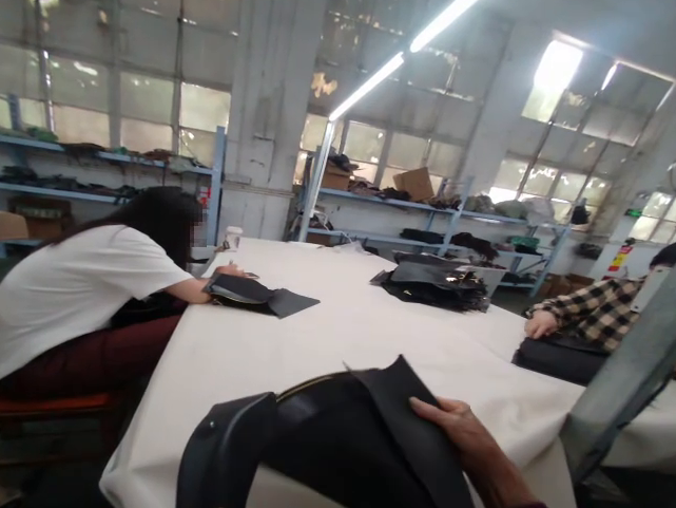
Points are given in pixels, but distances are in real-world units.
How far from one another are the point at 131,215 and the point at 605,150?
6.842 metres

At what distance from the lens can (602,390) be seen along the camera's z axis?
17.48 inches

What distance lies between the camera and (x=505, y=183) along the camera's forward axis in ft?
17.073

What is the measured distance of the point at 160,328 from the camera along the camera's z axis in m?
0.863

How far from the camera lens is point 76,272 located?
2.644 ft

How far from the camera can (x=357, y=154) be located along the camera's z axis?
4.351m

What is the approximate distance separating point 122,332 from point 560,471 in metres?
0.991

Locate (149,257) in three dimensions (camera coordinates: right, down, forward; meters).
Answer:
(-0.513, 0.016, 0.886)

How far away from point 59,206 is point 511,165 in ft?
20.653

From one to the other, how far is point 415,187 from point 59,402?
3915 mm

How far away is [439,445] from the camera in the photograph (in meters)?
0.319

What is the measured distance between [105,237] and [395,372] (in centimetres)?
83.7

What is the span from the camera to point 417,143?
15.782 feet

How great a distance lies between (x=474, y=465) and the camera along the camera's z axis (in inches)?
12.01

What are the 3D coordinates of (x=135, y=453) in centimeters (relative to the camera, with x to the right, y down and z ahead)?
(-24.4, 31.8, 34.7)

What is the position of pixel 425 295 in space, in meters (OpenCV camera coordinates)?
(0.339, 0.222, 1.261)

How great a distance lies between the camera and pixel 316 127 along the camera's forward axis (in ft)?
12.945

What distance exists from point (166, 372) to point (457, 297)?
3.474 ft
